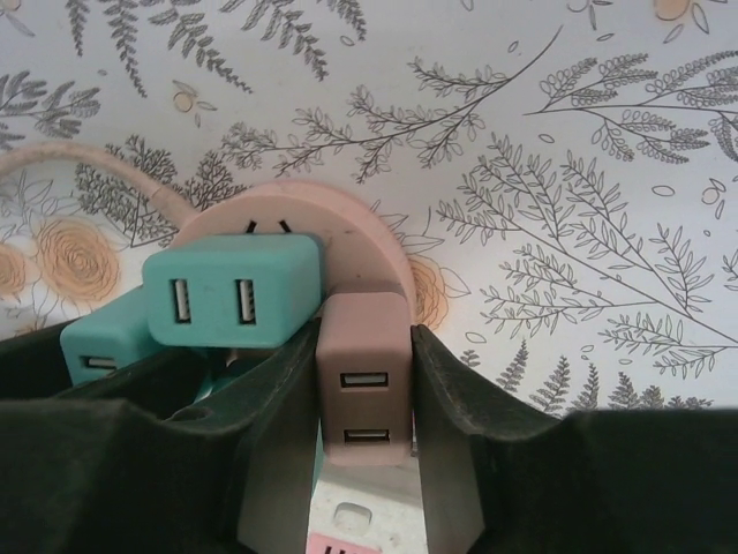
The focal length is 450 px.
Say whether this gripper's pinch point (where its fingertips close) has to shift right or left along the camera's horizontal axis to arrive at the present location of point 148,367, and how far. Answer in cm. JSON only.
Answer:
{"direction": "left", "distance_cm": 5.9}

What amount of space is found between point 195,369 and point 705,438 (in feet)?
0.436

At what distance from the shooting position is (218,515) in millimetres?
54

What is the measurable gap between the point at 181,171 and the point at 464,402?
0.154 m

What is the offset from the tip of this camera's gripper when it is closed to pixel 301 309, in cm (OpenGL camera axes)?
(-1.8, 0.9, 2.1)

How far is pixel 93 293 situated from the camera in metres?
0.209

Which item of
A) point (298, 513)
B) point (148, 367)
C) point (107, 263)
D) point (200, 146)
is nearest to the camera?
point (298, 513)

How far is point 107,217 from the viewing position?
19.6 cm

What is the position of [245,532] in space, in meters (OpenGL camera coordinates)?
(-0.018, -0.036, -0.063)

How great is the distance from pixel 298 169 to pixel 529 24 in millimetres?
97

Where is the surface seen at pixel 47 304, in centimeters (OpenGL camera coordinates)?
(-15.4, -1.4, -21.4)

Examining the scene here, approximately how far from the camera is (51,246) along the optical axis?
0.669 feet

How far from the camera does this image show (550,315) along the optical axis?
0.187 metres

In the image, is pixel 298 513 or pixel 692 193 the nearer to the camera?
pixel 298 513

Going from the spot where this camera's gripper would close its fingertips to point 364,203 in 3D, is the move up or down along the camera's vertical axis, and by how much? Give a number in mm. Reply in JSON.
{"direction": "up", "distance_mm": 48}

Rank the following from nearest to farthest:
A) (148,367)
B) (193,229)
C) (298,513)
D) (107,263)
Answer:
(298,513) → (148,367) → (193,229) → (107,263)

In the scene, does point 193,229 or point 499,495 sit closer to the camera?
point 499,495

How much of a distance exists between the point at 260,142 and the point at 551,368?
153mm

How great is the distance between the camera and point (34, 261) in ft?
0.681

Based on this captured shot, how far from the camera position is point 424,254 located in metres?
0.185

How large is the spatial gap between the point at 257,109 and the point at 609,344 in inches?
6.72

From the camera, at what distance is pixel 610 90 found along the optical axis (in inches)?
6.18

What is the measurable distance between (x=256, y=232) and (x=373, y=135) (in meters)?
0.058

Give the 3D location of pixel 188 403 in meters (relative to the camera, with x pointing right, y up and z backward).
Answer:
(-0.055, -0.039, -0.137)

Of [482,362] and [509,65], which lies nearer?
[509,65]

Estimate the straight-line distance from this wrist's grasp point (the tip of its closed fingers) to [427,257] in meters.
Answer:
0.051

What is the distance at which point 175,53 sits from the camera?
170 mm
